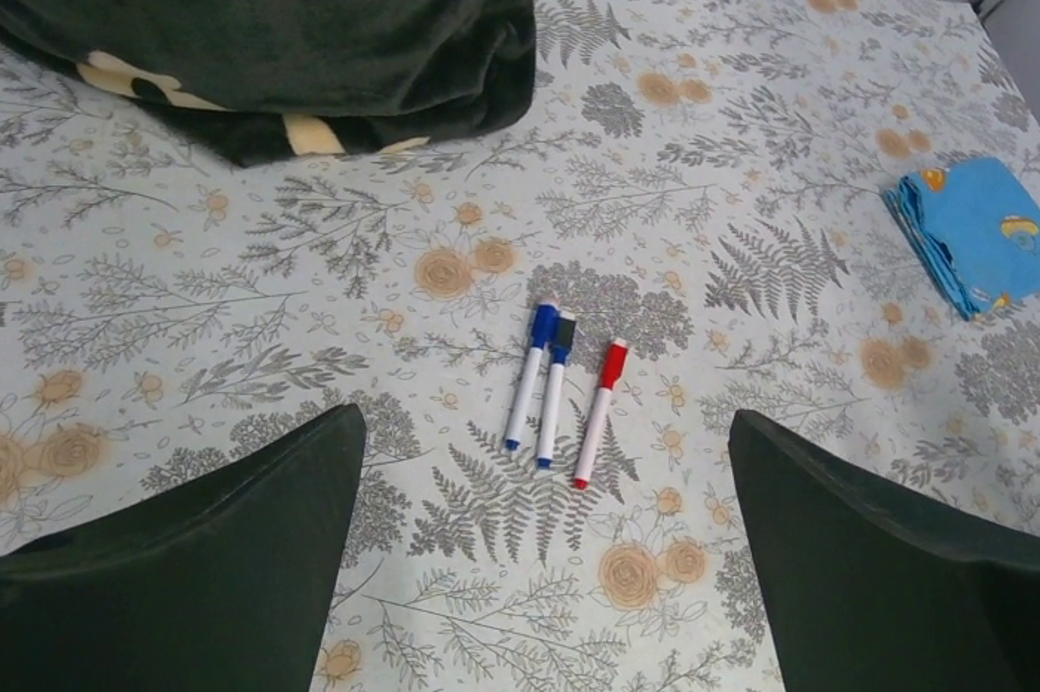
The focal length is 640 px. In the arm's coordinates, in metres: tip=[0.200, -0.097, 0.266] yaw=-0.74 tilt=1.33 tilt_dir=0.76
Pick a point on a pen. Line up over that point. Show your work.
Pen: pixel (615, 358)
Where the gripper would land: (439, 557)
Error right in the picture ≈ 0.109 m
Error up in the picture ≈ 0.135 m
Picture right, in the arm's axes = (cos(yaw), sin(yaw)) = (cos(-0.74), sin(-0.74)) = (0.738, -0.674)
Picture up, in the arm's axes = (-sin(yaw), cos(yaw)) = (0.674, 0.738)
Move = error right × picture right + error up × picture up = 0.109 × (0.738, -0.674) + 0.135 × (0.674, 0.738) = (0.171, 0.026) m
Goal = tip + move = (0.200, -0.097) + (0.171, 0.026) = (0.371, -0.071) m
Distance to move = √(0.171² + 0.026²) = 0.173 m
Lined up before the move (within 0.02 m)? 0.173 ≥ 0.02, so no
